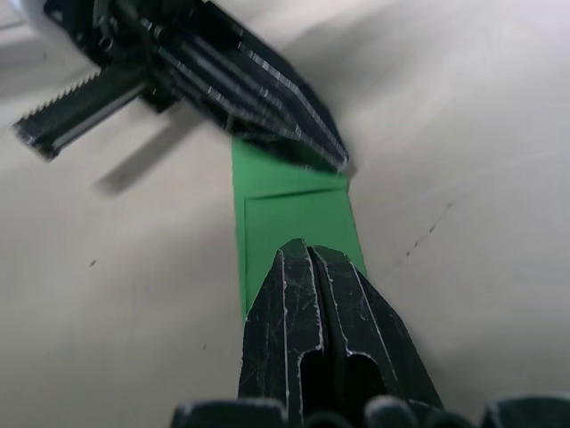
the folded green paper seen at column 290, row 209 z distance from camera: 0.116 m.
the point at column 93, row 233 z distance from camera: 0.121 m.
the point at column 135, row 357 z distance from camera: 0.095 m.
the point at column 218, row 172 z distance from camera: 0.129 m.
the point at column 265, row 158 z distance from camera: 0.128 m.
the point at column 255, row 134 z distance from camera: 0.123 m.
